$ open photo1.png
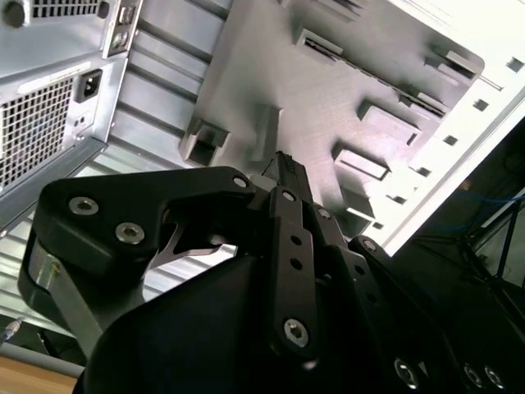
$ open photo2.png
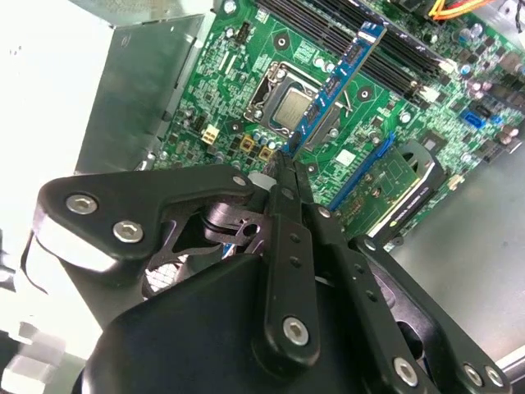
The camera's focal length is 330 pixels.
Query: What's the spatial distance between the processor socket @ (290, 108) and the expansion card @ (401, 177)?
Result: 9.8 centimeters
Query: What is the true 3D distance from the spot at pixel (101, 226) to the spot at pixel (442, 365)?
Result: 9.4 centimeters
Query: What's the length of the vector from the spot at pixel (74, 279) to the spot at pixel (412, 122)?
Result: 26.4 centimeters
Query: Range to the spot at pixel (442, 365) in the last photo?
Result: 8.6 centimeters
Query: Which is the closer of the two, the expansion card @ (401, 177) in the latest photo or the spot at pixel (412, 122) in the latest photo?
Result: the expansion card @ (401, 177) in the latest photo
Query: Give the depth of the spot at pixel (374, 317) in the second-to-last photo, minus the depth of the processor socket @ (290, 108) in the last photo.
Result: -17.8 centimeters
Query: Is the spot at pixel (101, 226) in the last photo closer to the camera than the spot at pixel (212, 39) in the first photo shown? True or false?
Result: true
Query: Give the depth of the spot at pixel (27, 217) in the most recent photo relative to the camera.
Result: 15.2 centimeters
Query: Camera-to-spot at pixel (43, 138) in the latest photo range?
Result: 13.1 centimeters
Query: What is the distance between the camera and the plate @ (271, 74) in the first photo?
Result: 29.0 centimeters
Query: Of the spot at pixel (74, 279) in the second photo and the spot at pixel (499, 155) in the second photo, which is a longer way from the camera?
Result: the spot at pixel (499, 155) in the second photo
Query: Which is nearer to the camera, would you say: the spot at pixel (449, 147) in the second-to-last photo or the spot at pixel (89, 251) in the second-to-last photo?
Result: the spot at pixel (89, 251) in the second-to-last photo
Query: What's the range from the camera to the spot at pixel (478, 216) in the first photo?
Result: 126.8 centimeters
